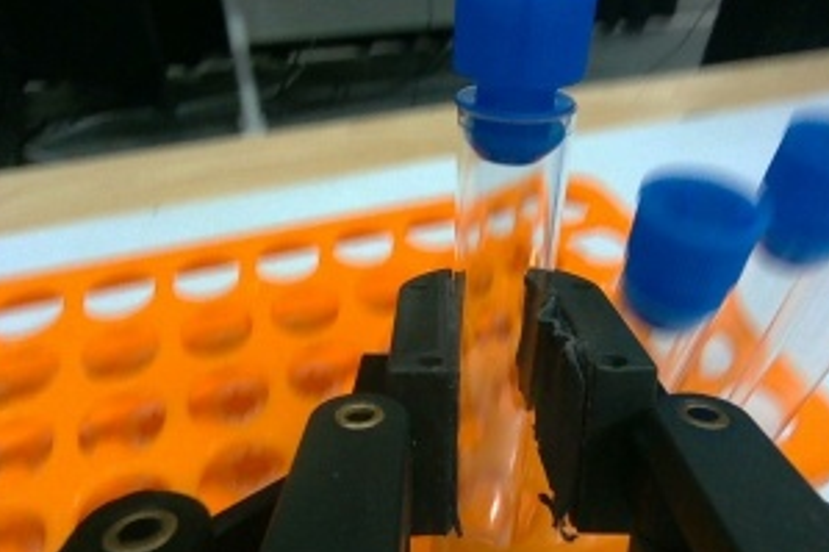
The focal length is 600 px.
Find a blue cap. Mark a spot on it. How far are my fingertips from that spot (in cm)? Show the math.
Where the fingertips would meet: pixel (493, 338), depth ≈ 11.2 cm
Blue cap: pixel (697, 228), depth ≈ 7.5 cm
Ahead = object depth - fingertip depth = 7.5 - 11.2 = -3.7 cm
Right of the fingertips ≈ 2.2 cm
Down from the fingertips ≈ -1.6 cm
Total distance = √(ahead² + right² + down²) = √((-3.7)² + 2.2² + (-1.6)²) = 4.6 cm
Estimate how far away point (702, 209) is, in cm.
7.8
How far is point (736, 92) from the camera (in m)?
0.447
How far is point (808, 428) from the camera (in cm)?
13.5
